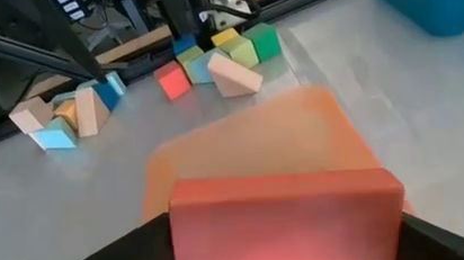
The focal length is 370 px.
alignment move for the red-orange oblong block? 0.2 cm left; 0.9 cm up
